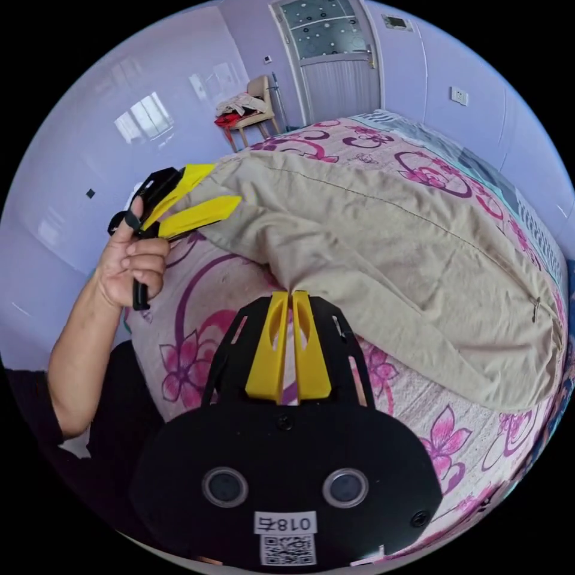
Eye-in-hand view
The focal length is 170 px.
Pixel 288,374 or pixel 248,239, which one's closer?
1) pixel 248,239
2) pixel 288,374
2) pixel 288,374
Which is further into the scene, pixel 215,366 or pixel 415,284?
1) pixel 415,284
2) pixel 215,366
1) pixel 415,284
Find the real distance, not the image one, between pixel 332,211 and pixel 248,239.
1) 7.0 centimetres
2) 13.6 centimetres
2) 13.6 centimetres
